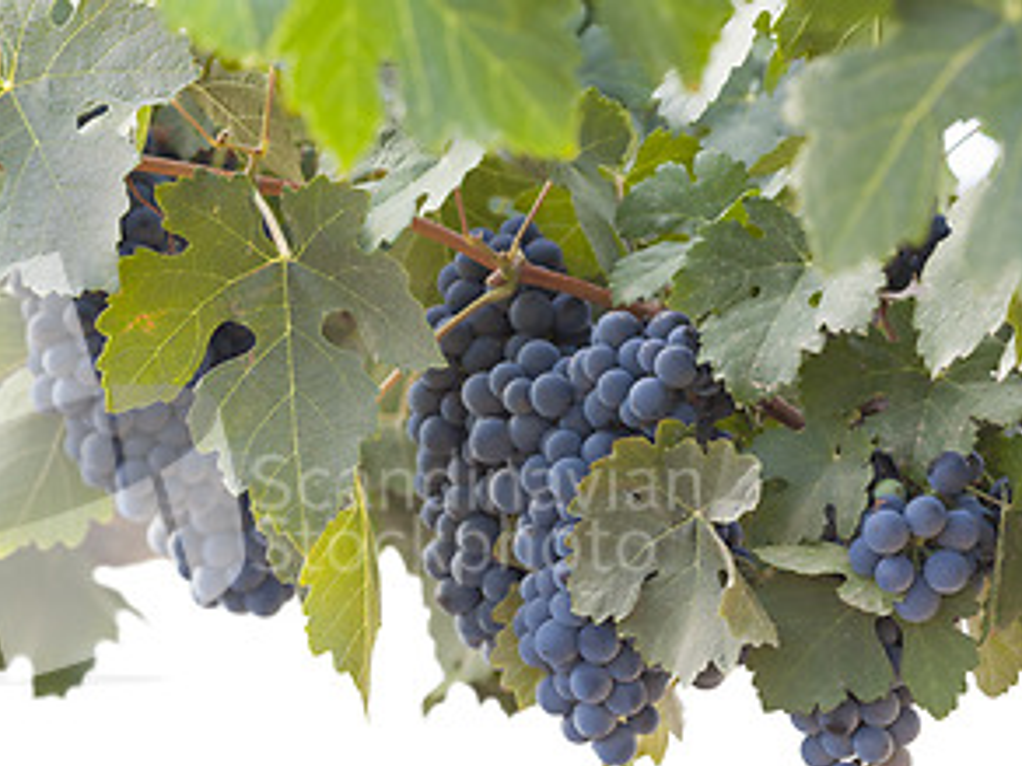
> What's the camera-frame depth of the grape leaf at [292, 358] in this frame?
82.2 cm
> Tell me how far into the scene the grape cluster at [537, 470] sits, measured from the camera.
85.7 cm
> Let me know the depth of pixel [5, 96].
81.7 cm
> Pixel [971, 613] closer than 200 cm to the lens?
yes
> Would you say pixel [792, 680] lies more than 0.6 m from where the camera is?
yes
